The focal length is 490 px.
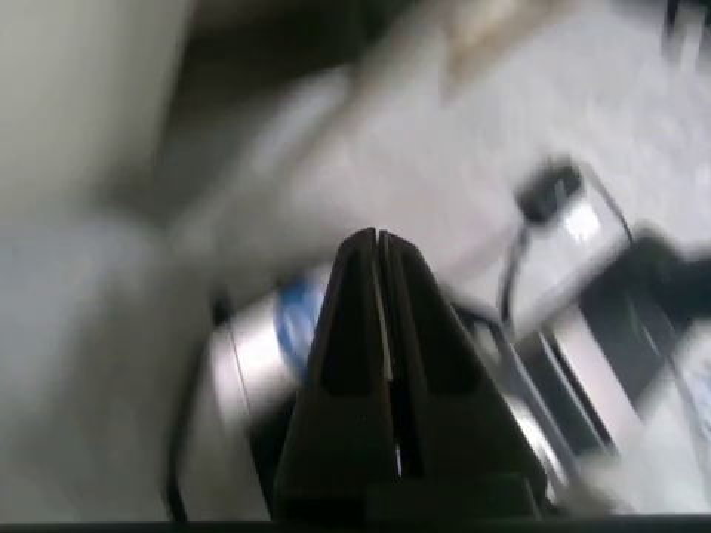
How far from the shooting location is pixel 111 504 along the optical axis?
25.57 inches

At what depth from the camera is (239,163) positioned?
2.714ft

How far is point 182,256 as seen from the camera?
0.759m

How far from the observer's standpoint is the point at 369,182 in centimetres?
95.5

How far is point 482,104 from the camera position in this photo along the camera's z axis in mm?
1090

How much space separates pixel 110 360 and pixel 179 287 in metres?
0.145

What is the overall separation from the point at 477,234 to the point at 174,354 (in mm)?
670

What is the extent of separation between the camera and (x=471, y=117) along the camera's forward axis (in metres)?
1.075

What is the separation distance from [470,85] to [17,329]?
0.984 meters

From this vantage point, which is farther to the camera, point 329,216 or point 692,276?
point 329,216

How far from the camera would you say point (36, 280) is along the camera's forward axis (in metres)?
0.655

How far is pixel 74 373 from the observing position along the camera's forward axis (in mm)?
655

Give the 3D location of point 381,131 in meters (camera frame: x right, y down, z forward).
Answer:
(0.050, -0.268, 0.958)

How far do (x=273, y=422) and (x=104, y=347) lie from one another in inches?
12.22

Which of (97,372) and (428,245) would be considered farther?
(428,245)

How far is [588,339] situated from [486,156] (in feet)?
2.075

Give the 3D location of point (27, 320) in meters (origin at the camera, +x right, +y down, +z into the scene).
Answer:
(-0.450, 0.074, 0.640)

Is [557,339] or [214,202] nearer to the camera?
[557,339]

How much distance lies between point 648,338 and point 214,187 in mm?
663

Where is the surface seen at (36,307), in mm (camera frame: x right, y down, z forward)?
(-443, 57, 649)

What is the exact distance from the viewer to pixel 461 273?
3.362 feet
